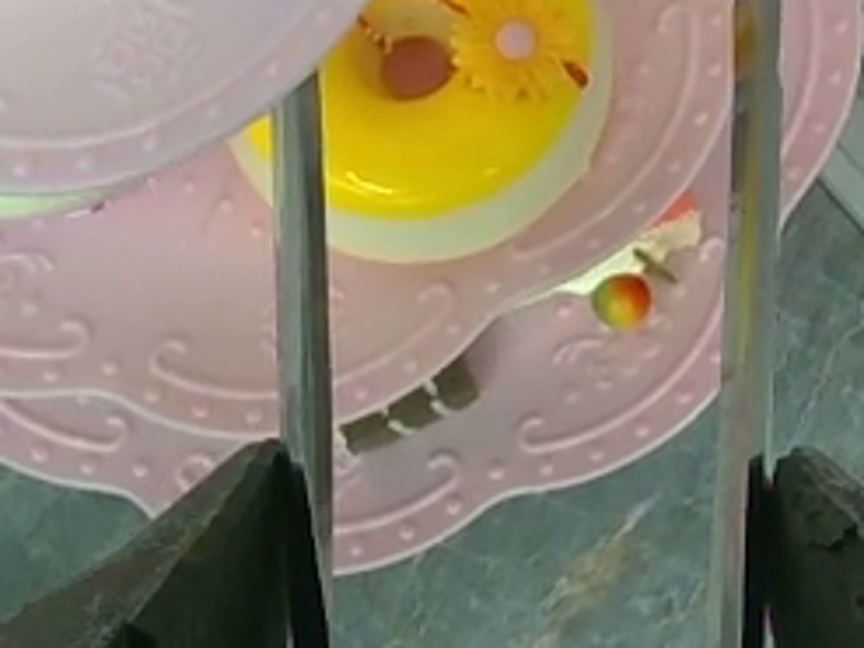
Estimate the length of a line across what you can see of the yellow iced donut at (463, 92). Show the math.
True span ≈ 5.4 cm
Edge pixels: (330, 195), (594, 4)
Span in the image = √((594 − 330)² + (195 − 4)²) = 326 px
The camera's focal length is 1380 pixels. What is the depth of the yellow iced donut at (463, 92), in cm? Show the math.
Depth = focal length × true span / span in the image = 1380 × 5.4 / 326 = 22.9 cm
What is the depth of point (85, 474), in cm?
34.3
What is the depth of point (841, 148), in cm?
35.2
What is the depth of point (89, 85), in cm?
14.5
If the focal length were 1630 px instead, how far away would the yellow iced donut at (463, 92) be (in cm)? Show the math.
Depth = focal length × true span / span in the image = 1630 × 5.4 / 326 = 27.0 cm
